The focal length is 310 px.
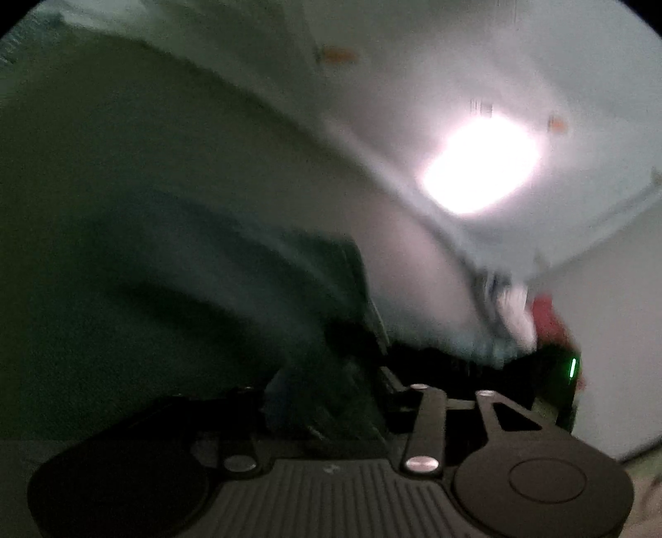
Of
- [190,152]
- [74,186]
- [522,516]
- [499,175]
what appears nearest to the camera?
[522,516]

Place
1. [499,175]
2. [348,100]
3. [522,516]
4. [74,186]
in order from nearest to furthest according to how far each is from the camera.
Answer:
1. [522,516]
2. [74,186]
3. [348,100]
4. [499,175]

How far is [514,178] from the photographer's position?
549 millimetres

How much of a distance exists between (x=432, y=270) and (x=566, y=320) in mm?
619

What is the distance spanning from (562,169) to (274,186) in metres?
0.646

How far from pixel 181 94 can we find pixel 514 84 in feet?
1.681

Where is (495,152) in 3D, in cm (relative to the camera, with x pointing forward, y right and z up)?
(49.1, 32.9, 27.5)

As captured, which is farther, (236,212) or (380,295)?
(380,295)

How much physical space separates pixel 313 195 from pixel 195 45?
0.287 meters

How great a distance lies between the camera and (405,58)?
0.333m

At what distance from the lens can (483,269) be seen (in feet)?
2.794

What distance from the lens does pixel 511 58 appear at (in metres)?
0.312

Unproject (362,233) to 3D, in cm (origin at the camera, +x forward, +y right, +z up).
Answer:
(45.3, 5.5, 9.0)

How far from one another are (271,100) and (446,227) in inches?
20.09

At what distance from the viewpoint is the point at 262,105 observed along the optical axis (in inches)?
16.10

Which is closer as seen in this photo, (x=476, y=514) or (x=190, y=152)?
(x=476, y=514)

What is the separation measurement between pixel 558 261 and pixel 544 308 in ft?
1.056

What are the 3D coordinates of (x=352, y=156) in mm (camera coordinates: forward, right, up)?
(510, 47, 244)

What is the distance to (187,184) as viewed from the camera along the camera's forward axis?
26.1 centimetres

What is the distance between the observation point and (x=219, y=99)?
36.3cm

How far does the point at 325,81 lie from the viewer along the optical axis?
1.208ft

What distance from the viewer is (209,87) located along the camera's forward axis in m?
0.359

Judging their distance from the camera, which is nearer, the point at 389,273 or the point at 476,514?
the point at 476,514
